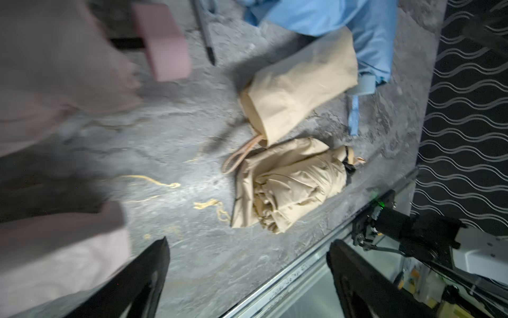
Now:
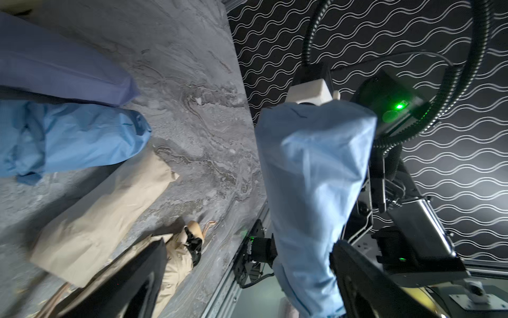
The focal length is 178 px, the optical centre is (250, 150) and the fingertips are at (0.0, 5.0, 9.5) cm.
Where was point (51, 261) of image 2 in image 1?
[261, 103]
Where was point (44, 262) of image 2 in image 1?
[256, 101]
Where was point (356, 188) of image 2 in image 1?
out of view
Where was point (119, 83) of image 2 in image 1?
out of view
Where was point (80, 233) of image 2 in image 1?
[282, 90]
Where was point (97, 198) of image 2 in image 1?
[297, 62]
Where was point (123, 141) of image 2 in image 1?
[338, 0]
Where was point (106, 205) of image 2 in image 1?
[304, 72]
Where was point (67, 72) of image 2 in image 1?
out of view
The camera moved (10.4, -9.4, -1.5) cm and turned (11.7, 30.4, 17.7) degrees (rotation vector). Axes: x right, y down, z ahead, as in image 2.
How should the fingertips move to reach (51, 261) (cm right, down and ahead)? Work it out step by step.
In image 1: (261, 103)
Lens distortion: small, but non-square pixels can throw off triangulation
Estimated depth: about 16.9 cm
Right of the camera: about -18.9 cm
Down from the camera: about 9.9 cm
From the fingertips = (right, down, depth) - fingertips = (-18.9, 9.9, 16.9) - (0.0, 5.0, 9.5) = (-18.9, 4.9, 7.4) cm
Between the fingers? no
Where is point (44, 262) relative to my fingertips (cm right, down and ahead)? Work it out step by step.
In image 1: (256, 101)
Lens distortion: small, but non-square pixels can throw off triangulation
Estimated depth: about 16.5 cm
Right of the camera: about -19.2 cm
Down from the camera: about 9.8 cm
From the fingertips = (right, down, depth) - fingertips = (-19.2, 9.8, 16.5) - (0.0, 5.0, 9.5) = (-19.2, 4.8, 7.0) cm
Between the fingers? no
